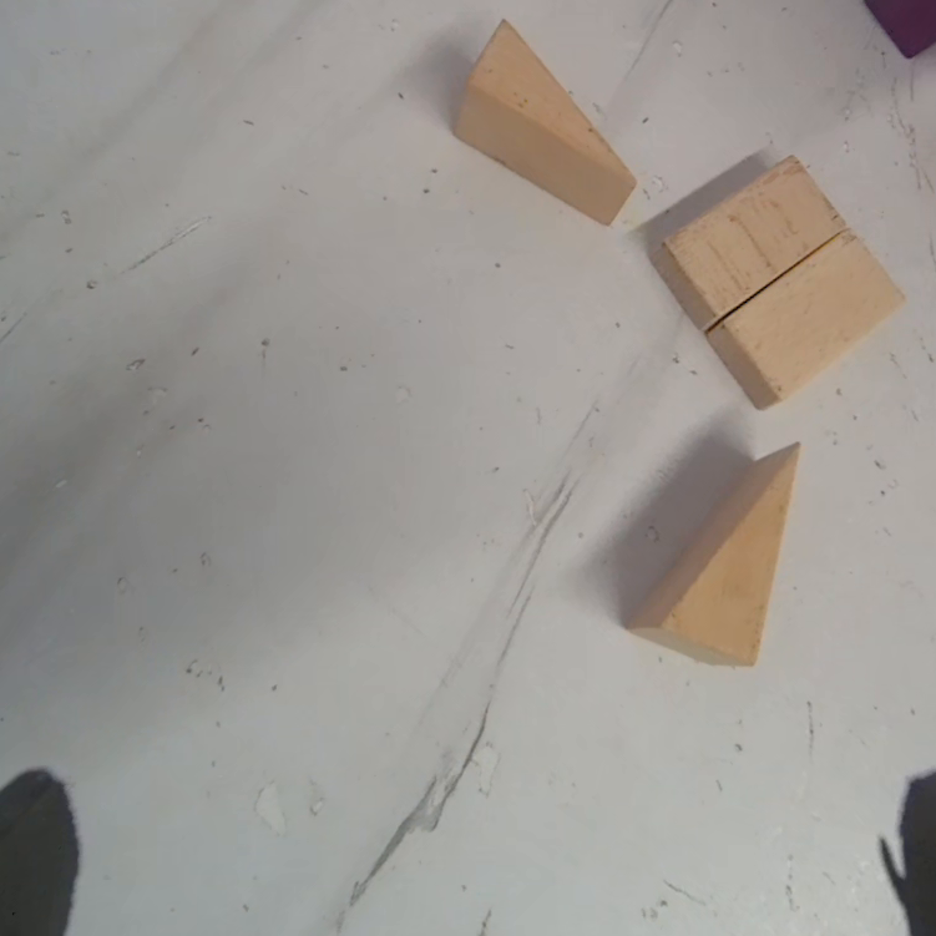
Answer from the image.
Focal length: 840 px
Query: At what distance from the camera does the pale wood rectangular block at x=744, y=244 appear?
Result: 26.9 centimetres
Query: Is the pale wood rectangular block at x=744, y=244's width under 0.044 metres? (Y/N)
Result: Y
